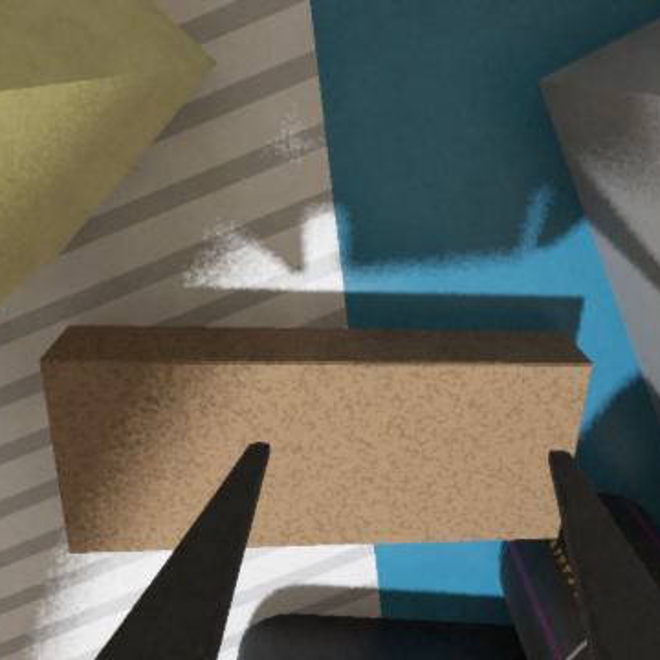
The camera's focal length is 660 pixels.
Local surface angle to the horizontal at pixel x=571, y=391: 0°
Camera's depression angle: 67°
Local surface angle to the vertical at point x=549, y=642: 0°
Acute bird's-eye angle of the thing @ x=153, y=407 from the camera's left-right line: 2°
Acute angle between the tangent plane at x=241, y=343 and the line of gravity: 0°
